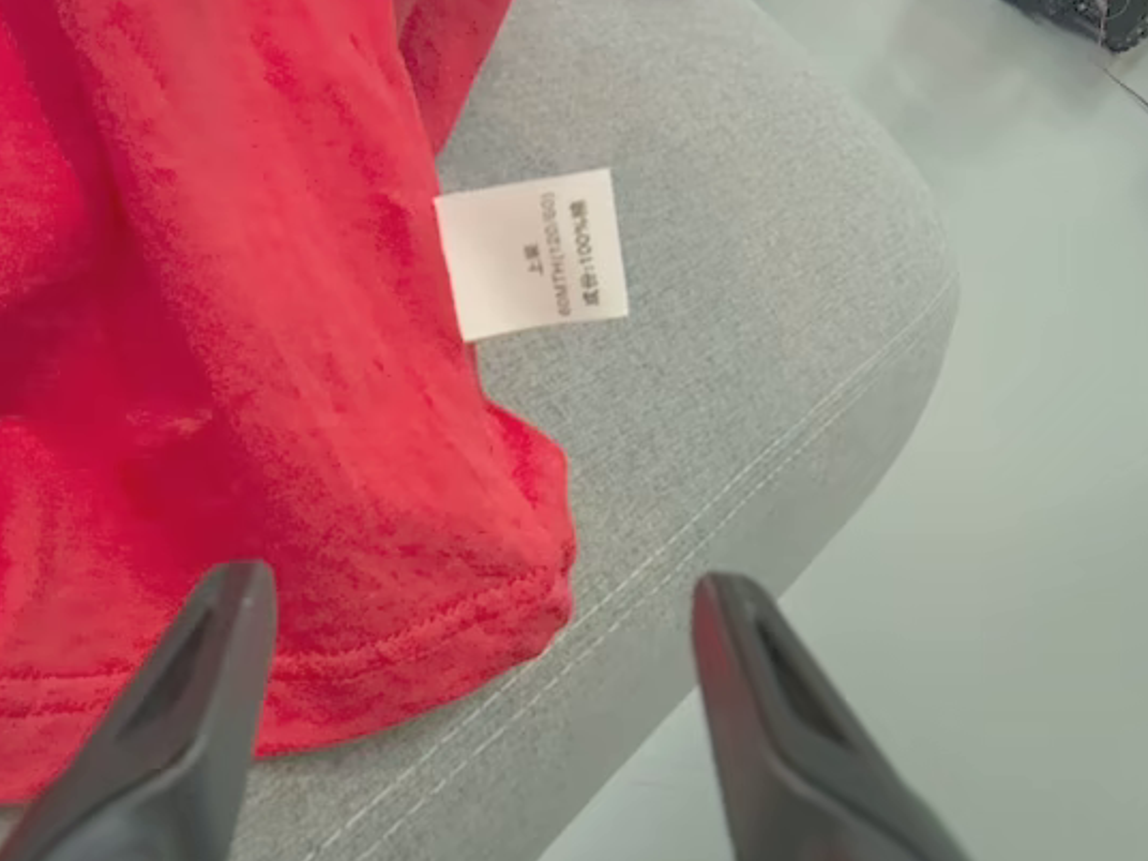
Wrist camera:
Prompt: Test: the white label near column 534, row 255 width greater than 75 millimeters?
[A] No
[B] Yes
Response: A

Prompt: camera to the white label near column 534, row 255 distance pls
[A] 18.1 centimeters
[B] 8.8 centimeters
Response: A

